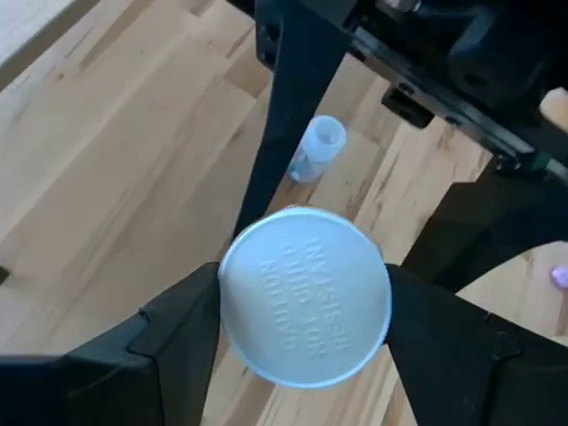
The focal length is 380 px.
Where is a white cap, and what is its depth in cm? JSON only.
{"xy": [305, 283], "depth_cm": 10.0}
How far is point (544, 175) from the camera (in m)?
0.137
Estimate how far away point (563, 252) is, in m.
0.398
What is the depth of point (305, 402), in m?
0.298
